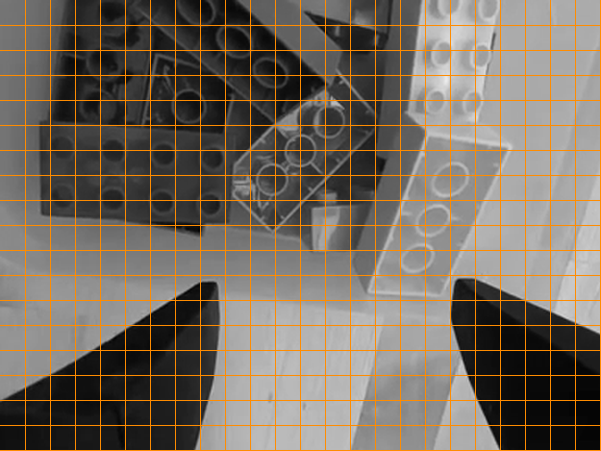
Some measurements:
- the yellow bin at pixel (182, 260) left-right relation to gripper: left
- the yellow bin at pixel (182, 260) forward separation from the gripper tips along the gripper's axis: 11 centimetres
